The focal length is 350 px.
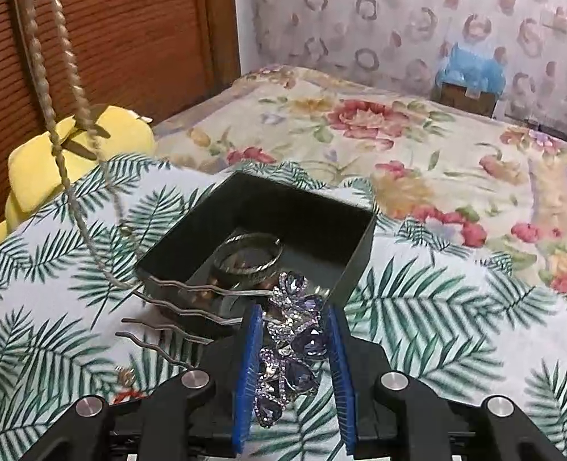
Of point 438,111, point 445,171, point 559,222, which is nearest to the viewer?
point 559,222

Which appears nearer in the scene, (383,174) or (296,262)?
(296,262)

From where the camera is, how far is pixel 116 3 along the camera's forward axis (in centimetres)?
79.7

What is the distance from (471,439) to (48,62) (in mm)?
1039

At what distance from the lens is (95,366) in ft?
0.74

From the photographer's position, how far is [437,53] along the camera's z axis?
1641 millimetres

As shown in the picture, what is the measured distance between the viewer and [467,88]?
1.51 m

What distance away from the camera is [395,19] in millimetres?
1624

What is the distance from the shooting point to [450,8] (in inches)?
56.80

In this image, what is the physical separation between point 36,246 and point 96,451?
1.219 feet

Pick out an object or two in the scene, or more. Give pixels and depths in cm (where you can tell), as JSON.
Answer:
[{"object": "purple-stone hair comb", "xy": [291, 350], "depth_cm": 11.9}, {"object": "silver bangle", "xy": [248, 262]}, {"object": "palm-leaf cloth", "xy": [467, 344], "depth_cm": 22.2}, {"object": "black box", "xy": [356, 253], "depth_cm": 22.7}]

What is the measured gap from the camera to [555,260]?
601 millimetres

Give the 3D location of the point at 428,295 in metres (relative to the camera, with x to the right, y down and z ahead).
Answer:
(0.114, 0.051, 0.257)

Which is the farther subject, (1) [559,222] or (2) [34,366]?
(1) [559,222]

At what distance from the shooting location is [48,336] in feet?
0.81

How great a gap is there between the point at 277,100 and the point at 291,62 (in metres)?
1.12

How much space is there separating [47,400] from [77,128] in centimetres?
62.8

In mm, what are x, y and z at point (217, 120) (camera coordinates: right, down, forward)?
(-205, -339, 1038)
